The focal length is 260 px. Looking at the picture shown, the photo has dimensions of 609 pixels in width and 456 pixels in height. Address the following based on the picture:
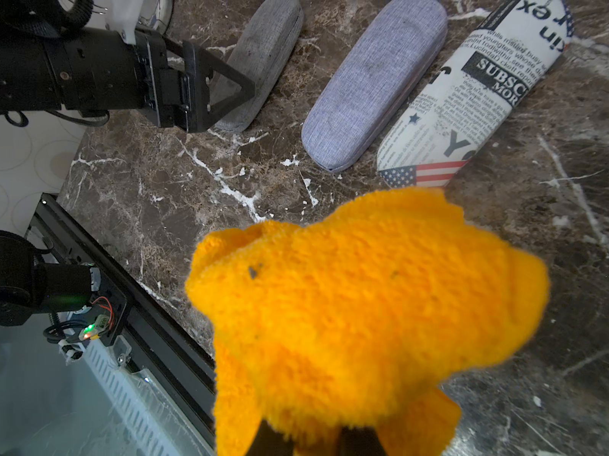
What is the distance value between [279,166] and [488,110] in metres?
0.20

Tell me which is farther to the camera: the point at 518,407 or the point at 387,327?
the point at 518,407

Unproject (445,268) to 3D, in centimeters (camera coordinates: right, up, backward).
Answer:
(3.5, -1.0, -6.2)

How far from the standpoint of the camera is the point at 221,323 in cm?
7.2

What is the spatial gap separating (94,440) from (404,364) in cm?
47.1

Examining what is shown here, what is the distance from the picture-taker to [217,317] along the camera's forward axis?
73 mm

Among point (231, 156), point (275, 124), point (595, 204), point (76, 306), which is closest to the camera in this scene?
point (595, 204)

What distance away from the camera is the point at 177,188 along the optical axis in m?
0.37

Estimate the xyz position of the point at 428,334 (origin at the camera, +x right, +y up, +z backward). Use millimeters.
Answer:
(30, -24, -60)

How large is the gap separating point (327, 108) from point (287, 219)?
0.11 metres

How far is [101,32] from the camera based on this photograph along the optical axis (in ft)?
0.69

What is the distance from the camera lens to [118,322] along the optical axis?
35.7 centimetres

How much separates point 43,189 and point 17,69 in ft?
1.75

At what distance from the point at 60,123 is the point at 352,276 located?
0.73 m

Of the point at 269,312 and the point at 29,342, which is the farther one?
the point at 29,342

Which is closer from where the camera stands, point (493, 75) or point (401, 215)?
point (401, 215)

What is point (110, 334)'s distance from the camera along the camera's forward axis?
1.183ft

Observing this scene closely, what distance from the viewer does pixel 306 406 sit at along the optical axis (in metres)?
0.06

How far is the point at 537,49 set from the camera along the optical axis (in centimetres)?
16.7

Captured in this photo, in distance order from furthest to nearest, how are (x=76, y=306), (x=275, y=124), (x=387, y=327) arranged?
1. (x=76, y=306)
2. (x=275, y=124)
3. (x=387, y=327)

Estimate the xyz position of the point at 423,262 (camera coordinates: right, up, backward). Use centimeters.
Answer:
(3.0, -0.8, -6.3)

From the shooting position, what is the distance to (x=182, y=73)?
22.5 cm

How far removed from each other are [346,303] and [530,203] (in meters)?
0.20
